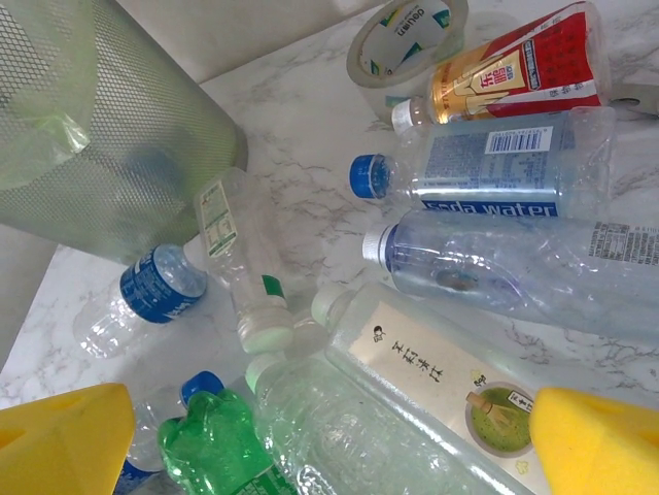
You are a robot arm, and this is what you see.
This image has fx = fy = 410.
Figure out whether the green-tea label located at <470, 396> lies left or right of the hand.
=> That's right.
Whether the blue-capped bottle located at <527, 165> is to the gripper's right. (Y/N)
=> Y
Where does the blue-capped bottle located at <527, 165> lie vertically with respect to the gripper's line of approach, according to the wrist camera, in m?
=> Moving 0.025 metres up aligns it.
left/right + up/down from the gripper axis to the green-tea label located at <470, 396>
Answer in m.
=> You'd move 0.061 metres right and 0.061 metres down.
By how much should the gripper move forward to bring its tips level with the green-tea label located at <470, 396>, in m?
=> Approximately 0.066 metres.
